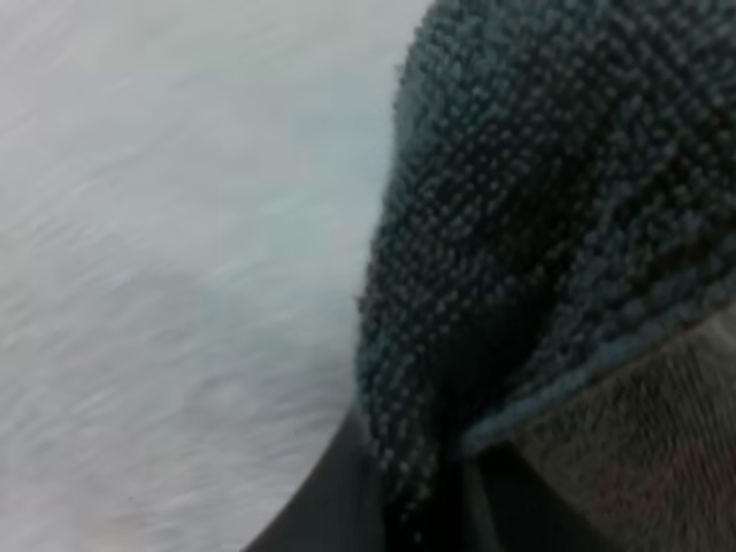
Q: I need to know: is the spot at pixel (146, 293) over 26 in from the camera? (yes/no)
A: No
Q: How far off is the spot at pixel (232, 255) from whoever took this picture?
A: 11.5 in
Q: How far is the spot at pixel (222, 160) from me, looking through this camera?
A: 11.9 in
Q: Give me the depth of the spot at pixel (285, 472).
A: 10.7 in
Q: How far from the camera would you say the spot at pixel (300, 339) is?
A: 11.1 in
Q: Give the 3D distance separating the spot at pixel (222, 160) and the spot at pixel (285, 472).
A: 5.2 in
